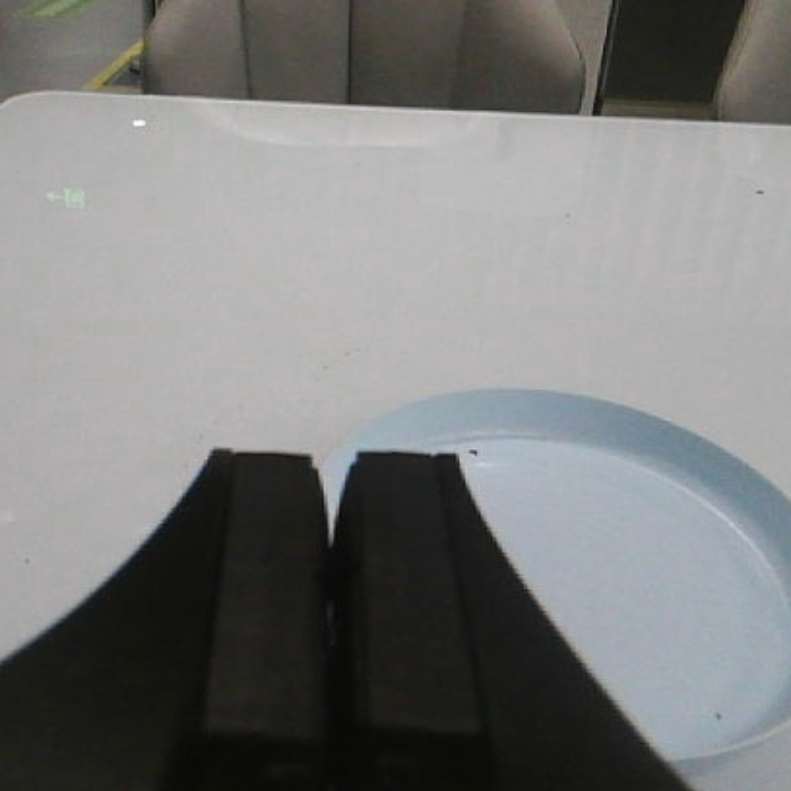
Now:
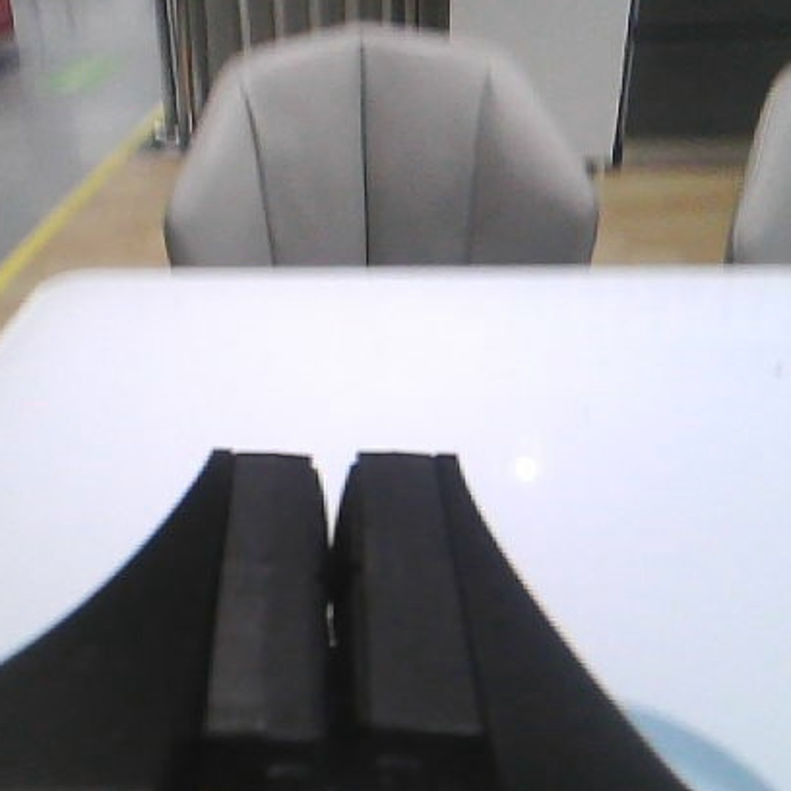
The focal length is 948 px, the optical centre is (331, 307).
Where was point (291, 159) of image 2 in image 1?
[276, 7]
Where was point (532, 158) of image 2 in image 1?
[521, 15]
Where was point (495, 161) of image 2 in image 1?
[483, 20]
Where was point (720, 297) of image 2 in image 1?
[704, 129]
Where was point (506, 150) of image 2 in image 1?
[496, 8]
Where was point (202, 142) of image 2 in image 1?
out of view
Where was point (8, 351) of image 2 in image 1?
out of view
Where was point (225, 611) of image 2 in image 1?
on the gripper
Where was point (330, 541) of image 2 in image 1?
on the gripper
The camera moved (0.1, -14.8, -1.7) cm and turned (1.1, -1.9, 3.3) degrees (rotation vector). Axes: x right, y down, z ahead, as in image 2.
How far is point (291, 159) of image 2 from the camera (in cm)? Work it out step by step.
In image 1: (276, 7)
Lens distortion: small
With the camera's turn undone = (276, 7) rotated by (-1.1, 1.9, -3.3) degrees = (291, 30)
Disparity in y = 30 - 159 = -129 px
Pixels from centre = 30 - 307 = -277 px
Depth = (focal length * move down - pixels from centre * move ahead) / disparity = (948 * (-14.8) - (-277) * (-1.7)) / (-129) = (-14030.4 - 470.9) / (-129) = -14501.3 / (-129) = 112.4 cm
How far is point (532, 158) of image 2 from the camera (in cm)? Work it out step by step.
In image 1: (521, 15)
Lens distortion: small
With the camera's turn undone = (521, 15) rotated by (-1.1, 1.9, -3.3) degrees = (536, 22)
Disparity in y = 22 - 158 = -136 px
Pixels from centre = 22 - 307 = -285 px
Depth = (focal length * move down - pixels from centre * move ahead) / disparity = (948 * (-14.8) - (-285) * (-1.7)) / (-136) = (-14030.4 - 484.5) / (-136) = -14514.9 / (-136) = 106.7 cm
